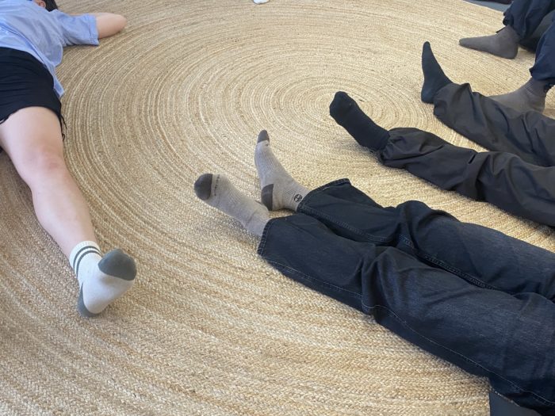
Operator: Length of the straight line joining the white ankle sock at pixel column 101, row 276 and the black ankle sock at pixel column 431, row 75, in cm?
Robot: ~159.6cm
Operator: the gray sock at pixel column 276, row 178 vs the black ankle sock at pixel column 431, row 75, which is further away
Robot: The black ankle sock
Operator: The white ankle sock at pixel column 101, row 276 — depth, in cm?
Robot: ~212.4cm
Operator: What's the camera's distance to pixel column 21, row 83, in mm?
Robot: ~2593mm
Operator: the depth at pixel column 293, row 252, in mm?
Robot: ~2353mm
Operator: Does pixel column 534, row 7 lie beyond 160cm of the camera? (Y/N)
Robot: Y
